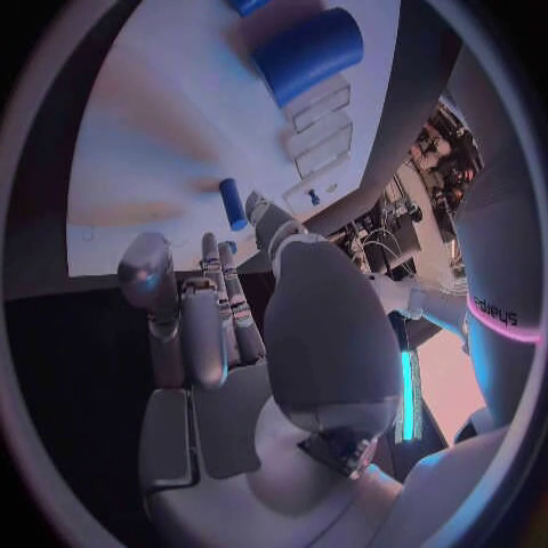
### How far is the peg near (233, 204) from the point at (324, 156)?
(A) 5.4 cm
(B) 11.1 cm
(B)

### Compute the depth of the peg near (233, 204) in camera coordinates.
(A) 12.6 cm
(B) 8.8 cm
(A)

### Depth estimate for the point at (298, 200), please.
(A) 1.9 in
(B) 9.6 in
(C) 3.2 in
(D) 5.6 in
(B)

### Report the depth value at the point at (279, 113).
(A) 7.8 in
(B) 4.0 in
(B)

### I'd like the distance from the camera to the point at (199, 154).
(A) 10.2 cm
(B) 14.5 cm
(A)

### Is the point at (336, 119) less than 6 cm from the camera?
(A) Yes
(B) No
(B)

